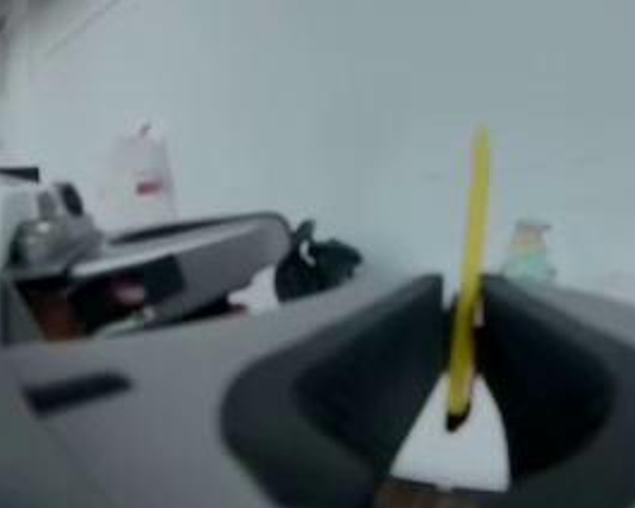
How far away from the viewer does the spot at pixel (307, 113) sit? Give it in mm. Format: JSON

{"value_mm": 1148}

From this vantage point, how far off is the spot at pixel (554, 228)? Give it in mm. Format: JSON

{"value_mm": 795}

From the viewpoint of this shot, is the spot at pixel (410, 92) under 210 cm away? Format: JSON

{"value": true}

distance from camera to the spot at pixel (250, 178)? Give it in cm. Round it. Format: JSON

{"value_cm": 139}

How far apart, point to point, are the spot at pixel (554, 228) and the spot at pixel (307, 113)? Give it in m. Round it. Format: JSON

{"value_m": 0.83}

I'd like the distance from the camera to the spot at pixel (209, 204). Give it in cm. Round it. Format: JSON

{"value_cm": 158}

